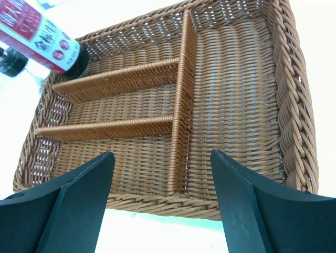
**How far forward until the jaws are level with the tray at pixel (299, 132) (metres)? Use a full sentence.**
Along the tool axis, the tray at pixel (299, 132) sits beyond the tool tip by 0.032m.

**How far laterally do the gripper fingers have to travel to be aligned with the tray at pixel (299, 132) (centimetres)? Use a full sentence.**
Laterally, the tray at pixel (299, 132) lies away from the gripper tips by 12.1cm to the right.

